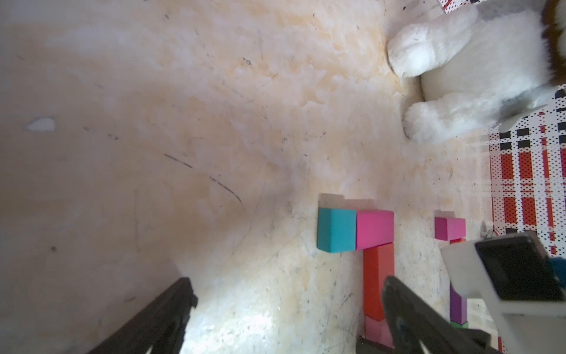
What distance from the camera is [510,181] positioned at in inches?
21.38

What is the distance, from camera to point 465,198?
0.388 metres

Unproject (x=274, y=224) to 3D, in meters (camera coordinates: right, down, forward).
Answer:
(-0.007, 0.031, 0.133)

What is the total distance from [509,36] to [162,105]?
284 millimetres

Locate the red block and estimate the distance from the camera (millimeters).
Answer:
(378,276), 177 millimeters

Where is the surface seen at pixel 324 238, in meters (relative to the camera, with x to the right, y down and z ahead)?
(0.029, 0.044, 0.148)

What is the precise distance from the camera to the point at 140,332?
0.064 m

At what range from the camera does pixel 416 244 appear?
253 mm

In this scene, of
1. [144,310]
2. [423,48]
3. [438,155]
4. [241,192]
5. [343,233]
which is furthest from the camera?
[438,155]

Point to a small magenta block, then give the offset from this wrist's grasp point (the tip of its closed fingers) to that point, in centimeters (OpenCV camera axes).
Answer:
(450, 228), offset (23.8, 2.2, 19.0)

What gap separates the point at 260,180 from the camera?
12.8cm

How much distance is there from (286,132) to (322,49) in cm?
8.1

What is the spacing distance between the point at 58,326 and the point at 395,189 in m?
0.265

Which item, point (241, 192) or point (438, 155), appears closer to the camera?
point (241, 192)

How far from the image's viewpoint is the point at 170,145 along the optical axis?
0.100 meters

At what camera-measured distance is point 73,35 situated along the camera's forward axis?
81 millimetres

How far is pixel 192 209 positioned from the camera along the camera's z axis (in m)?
0.104

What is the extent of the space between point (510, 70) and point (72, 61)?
1.016ft

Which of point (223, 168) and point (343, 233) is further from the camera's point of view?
point (343, 233)
